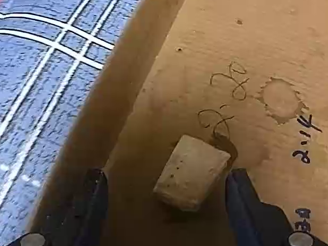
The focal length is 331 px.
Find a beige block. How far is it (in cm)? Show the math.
Location: (193, 181)
Endpoints: (174, 208), (209, 143)
Apparent span = sqrt((209 - 174)**2 + (208 - 143)**2) = 74 px
Physical span ~ 2.9 cm
Depth = focal length * physical span / apparent span = 331 * 2.9 / 74 = 13.0 cm
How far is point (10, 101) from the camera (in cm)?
15.2
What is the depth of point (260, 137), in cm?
15.7
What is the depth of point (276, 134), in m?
0.16
